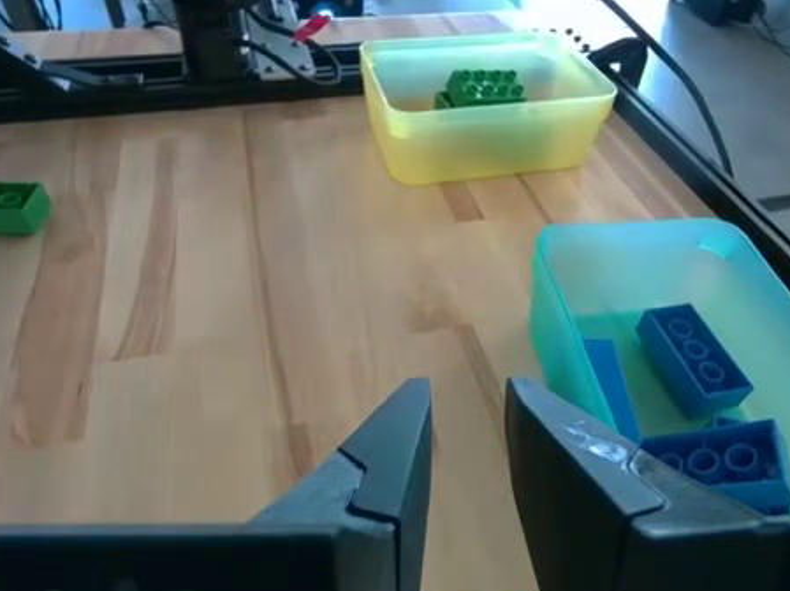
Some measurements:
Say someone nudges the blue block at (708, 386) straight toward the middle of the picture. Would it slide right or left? Left
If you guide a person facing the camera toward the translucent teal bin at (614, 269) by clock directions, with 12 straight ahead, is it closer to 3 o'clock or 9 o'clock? 9 o'clock
